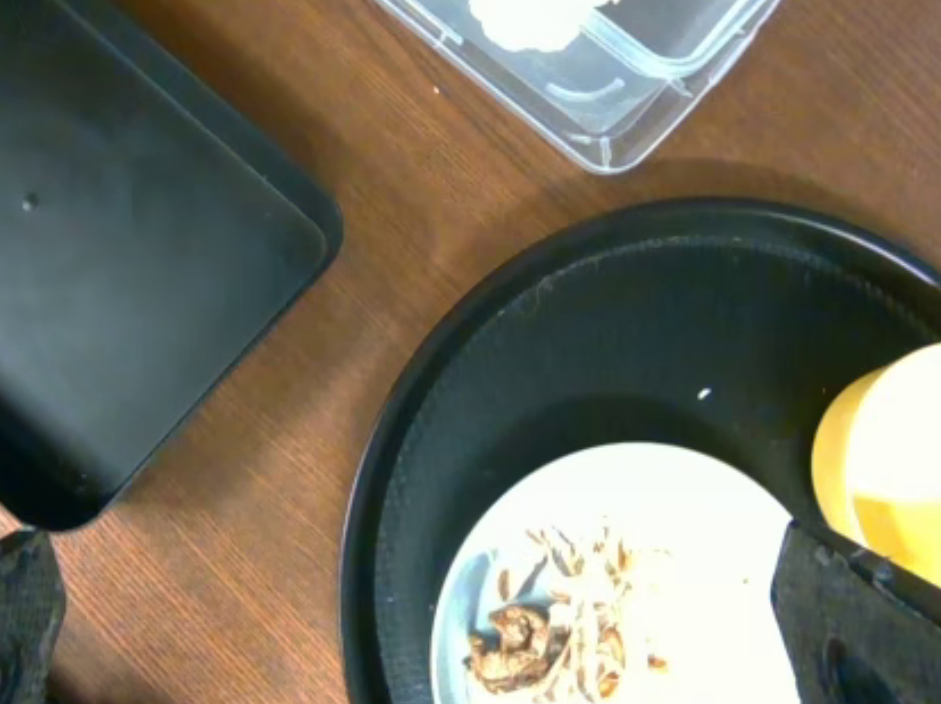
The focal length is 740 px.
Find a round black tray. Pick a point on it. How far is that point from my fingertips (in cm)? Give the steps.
Where the fingertips would meet: pixel (417, 564), depth ≈ 9.5 cm
Round black tray: pixel (683, 323), depth ≈ 36.5 cm
Ahead = object depth - fingertip depth = 36.5 - 9.5 = 27.0 cm
Right of the fingertips ≈ 12.9 cm
Down from the fingertips ≈ -2.4 cm
Straight-line distance = √(ahead² + right² + down²) = √(27.0² + 12.9² + (-2.4)²) = 30.0 cm
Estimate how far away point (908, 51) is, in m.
0.398
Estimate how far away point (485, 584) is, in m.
0.335
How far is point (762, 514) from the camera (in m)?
0.340
